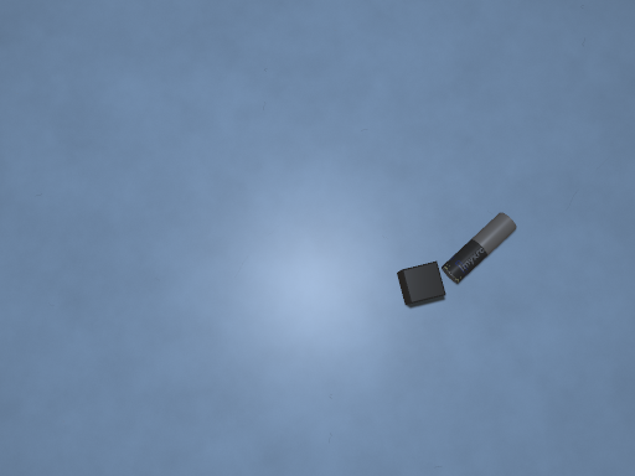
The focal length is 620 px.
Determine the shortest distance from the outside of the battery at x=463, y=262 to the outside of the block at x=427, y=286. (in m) 0.007m
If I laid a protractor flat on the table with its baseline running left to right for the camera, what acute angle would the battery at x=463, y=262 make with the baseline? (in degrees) 42 deg
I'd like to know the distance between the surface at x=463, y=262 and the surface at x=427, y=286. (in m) 0.040m
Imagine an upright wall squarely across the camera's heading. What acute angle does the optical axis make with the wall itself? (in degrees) 8 deg
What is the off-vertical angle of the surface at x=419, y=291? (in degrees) 90 deg
